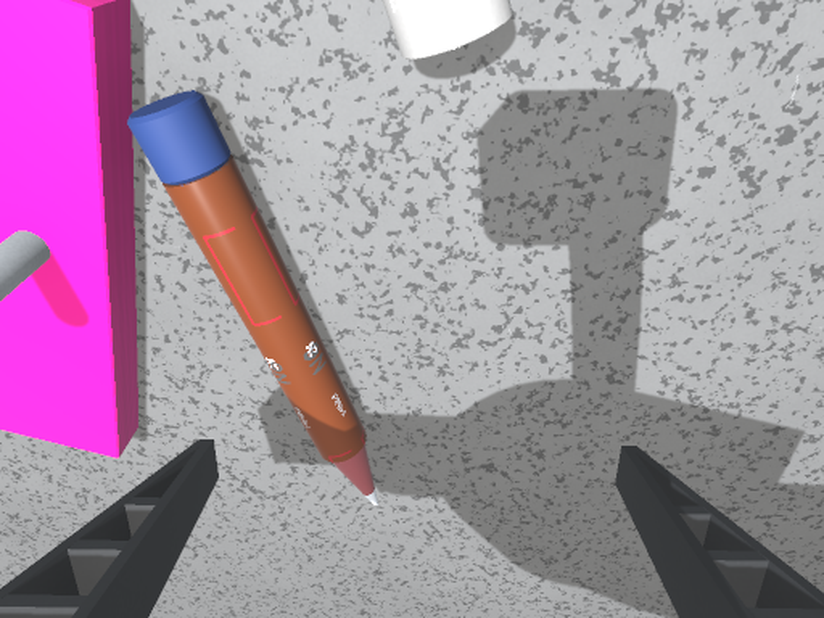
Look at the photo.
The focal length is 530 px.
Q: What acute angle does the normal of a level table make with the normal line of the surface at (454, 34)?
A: Around 3 degrees
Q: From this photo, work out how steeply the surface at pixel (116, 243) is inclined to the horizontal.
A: Around 90 degrees
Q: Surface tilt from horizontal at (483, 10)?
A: Around 36 degrees
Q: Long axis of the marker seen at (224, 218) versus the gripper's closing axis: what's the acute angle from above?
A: Around 75 degrees
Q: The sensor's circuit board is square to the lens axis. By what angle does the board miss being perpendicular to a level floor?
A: Around 52 degrees
